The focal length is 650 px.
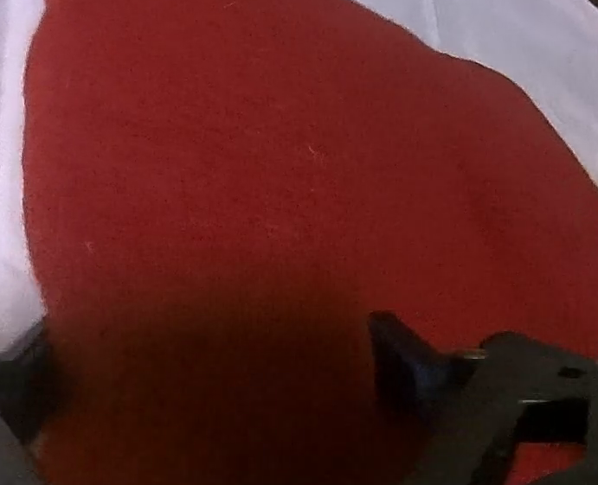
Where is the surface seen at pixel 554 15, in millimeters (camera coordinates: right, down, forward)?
(228, -189, 507)

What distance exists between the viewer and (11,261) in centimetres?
15.6

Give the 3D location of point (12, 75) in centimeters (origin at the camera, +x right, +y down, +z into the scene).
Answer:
(-9.0, -5.2, 18.4)

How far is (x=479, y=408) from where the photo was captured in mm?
89

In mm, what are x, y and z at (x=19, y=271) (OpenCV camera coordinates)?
(-72, 9, 156)

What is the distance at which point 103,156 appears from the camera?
14.5 centimetres

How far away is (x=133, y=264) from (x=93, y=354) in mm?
22

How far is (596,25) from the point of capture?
57.3cm

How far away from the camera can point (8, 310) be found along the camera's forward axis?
0.490 feet

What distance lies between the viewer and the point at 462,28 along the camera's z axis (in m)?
0.39

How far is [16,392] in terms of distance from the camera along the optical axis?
9.9cm

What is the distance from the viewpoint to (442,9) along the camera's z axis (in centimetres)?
38.3

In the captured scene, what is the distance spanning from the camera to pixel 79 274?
13.1 cm
